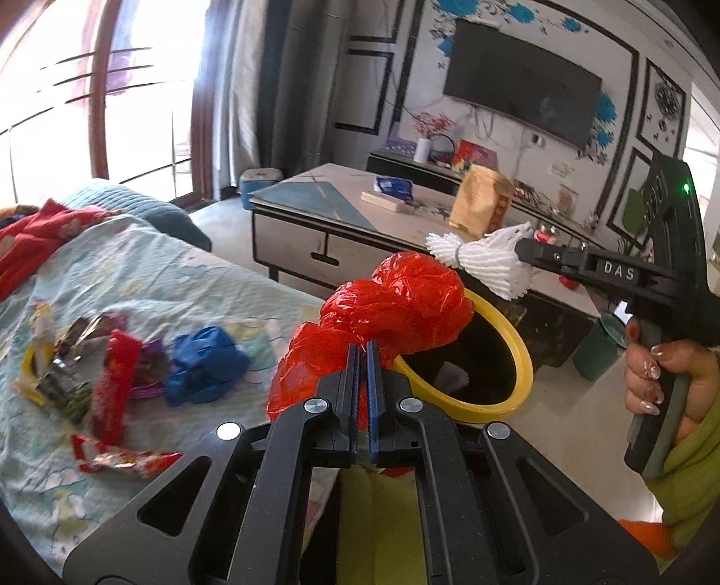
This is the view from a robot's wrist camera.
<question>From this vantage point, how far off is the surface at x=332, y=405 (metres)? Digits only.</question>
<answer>0.08</answer>
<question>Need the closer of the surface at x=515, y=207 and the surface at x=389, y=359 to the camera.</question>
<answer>surface at x=389, y=359</answer>
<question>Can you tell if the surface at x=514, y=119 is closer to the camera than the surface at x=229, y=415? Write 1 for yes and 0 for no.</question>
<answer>0</answer>
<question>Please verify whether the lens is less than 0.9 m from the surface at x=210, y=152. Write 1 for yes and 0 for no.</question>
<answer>0</answer>
